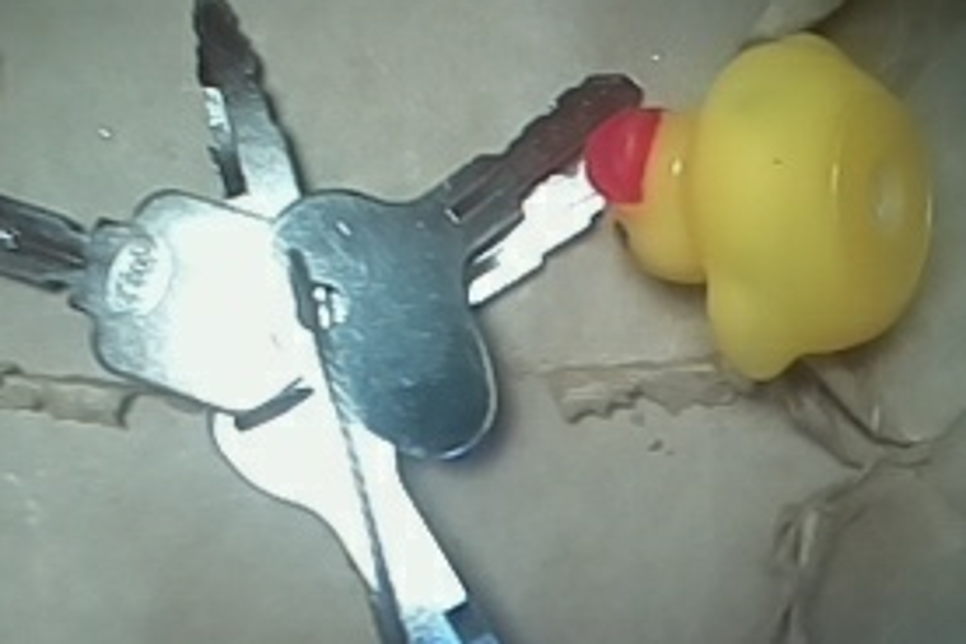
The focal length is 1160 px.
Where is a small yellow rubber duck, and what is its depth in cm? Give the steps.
Pixel: (785, 194)
Endpoints: (653, 275), (919, 135)
Apparent size = sqrt((919 - 653)**2 + (275 - 135)**2) = 301 px
Physical size ~ 2.9 cm
Distance from the camera = focal length * physical size / apparent size = 1160 * 2.9 / 301 = 11.2 cm
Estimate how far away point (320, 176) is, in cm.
13.8
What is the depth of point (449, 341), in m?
0.132
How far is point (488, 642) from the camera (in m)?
0.133
